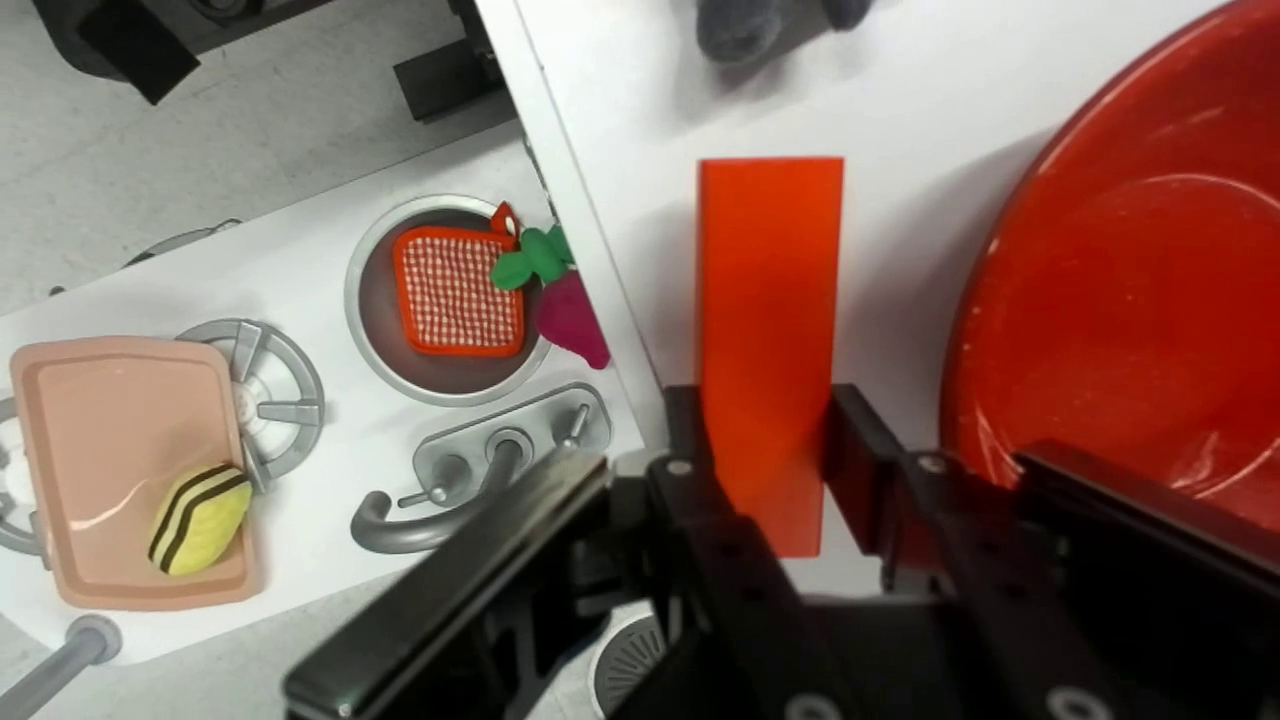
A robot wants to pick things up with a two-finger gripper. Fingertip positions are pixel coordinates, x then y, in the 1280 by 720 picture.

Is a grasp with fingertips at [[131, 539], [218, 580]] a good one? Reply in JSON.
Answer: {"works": false, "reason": "slips"}

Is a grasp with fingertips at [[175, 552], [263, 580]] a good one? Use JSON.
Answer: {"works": false, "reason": "finger_hits_object"}

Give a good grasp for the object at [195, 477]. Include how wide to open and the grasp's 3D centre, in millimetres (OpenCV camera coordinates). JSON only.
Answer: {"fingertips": [[158, 490], [252, 533]], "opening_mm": 72, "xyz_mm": [-325, 115, 552]}

